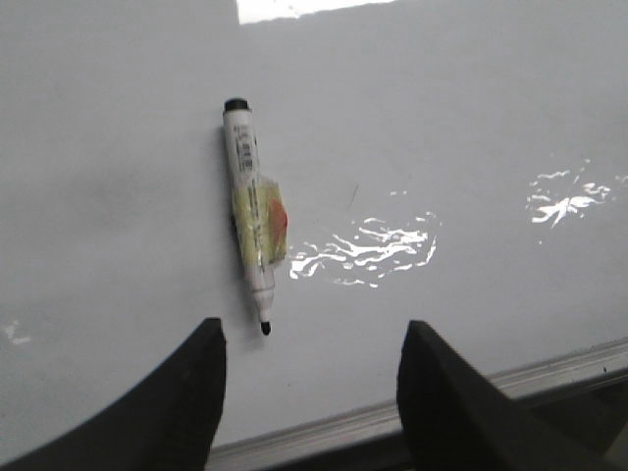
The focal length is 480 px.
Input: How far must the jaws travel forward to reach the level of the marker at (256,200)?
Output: Roughly 0.134 meters.
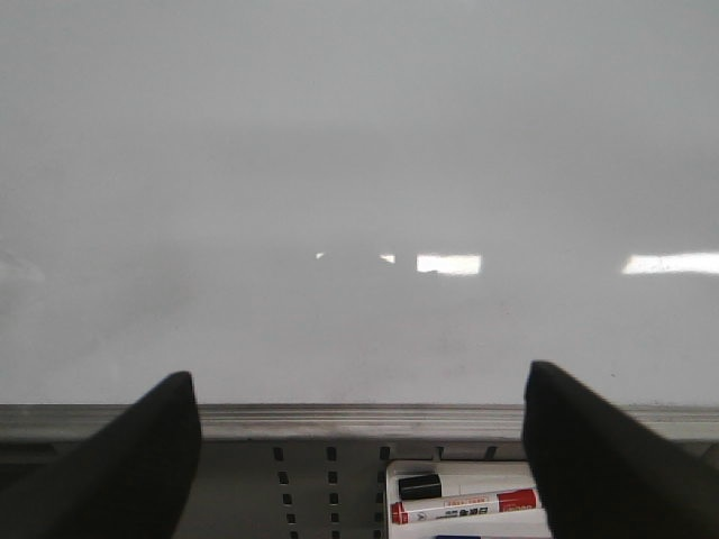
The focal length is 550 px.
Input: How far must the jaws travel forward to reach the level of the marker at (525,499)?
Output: Roughly 0.216 meters.
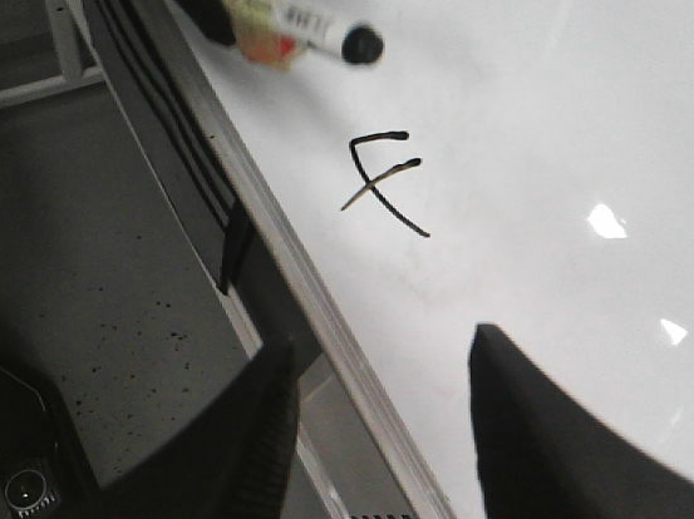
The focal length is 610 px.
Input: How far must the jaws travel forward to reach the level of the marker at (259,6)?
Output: Roughly 0.133 meters.
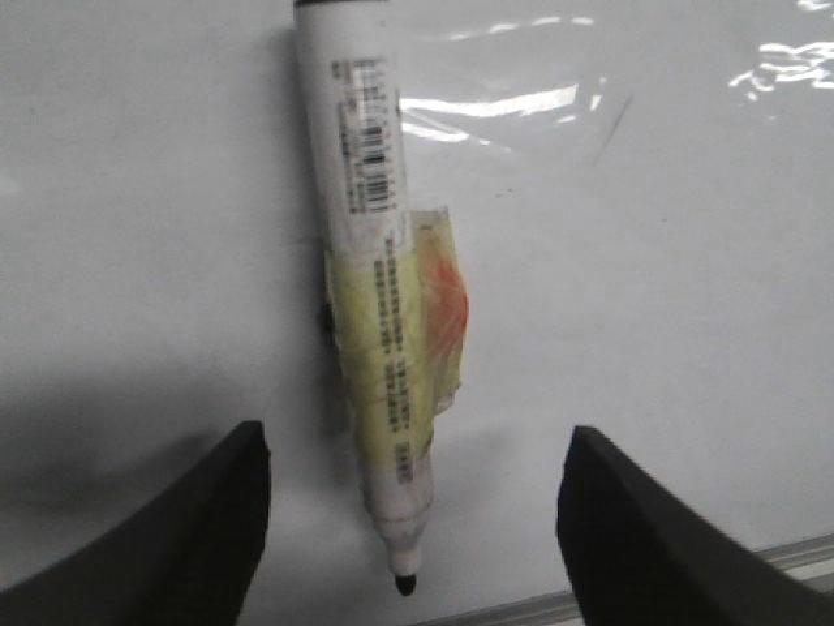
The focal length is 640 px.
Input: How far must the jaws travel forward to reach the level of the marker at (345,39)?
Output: Roughly 0.010 meters.
